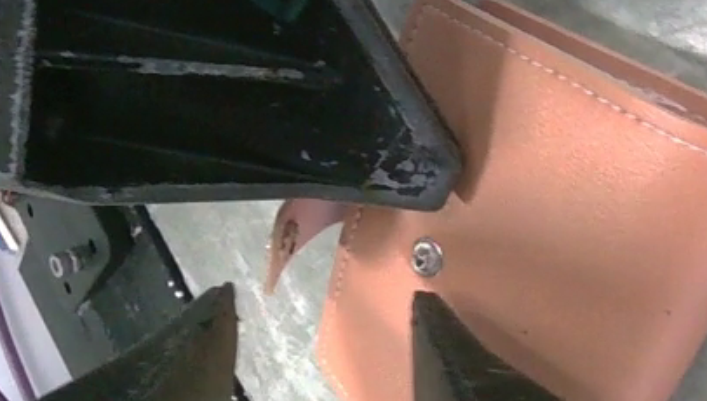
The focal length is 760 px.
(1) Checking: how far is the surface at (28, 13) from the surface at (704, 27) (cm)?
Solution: About 10.9 centimeters apart.
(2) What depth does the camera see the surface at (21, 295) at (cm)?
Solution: Maybe 40.0 centimeters.
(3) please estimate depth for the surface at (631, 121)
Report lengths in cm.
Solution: 12.5 centimeters from the camera.
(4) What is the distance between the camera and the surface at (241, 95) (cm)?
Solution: Its depth is about 13.0 centimeters.
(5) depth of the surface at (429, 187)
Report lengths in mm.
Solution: Estimated at 147 millimeters.
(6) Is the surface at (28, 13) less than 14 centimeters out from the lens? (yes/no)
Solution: yes
